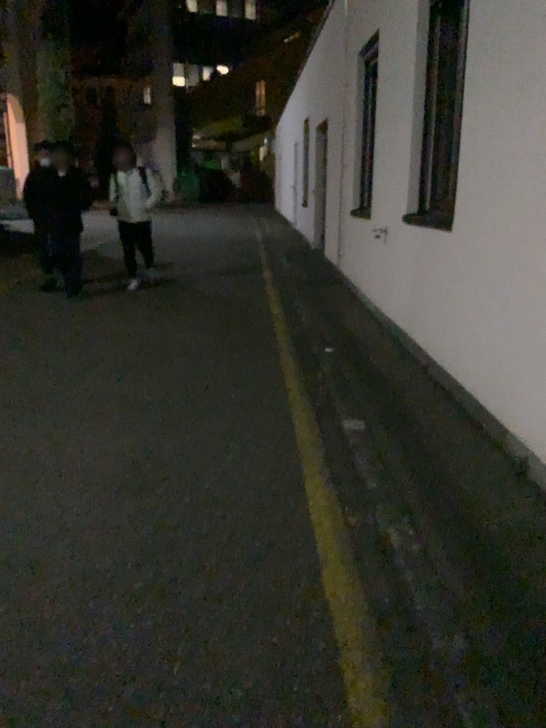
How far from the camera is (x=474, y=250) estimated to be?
337 centimetres

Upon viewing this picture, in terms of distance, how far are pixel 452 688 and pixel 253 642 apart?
59 cm

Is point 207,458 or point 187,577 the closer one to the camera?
point 187,577

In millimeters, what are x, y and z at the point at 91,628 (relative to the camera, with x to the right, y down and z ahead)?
(-566, 852, 1908)

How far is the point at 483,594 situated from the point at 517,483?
2.79 feet

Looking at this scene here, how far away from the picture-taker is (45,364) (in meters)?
4.51

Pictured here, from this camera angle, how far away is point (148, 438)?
3.31 metres

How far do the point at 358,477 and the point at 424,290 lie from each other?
73.9 inches

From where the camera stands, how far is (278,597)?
2.09 meters

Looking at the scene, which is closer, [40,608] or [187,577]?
[40,608]

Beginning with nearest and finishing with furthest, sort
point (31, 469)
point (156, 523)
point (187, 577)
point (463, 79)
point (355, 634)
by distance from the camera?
point (355, 634), point (187, 577), point (156, 523), point (31, 469), point (463, 79)

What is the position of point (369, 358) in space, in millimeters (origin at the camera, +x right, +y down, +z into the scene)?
(756, 18, 4715)

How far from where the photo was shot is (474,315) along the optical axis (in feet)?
11.1

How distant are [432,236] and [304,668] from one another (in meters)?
3.09

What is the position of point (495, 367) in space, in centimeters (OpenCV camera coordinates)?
(115, 6, 316)

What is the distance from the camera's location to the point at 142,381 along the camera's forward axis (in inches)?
165

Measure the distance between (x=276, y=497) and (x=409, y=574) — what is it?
2.45ft

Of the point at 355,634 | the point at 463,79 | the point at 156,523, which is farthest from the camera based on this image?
the point at 463,79

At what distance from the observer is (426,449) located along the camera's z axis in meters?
3.16

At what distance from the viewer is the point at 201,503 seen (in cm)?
267

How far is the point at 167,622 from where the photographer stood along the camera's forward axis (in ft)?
6.38

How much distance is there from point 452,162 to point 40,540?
3.10m
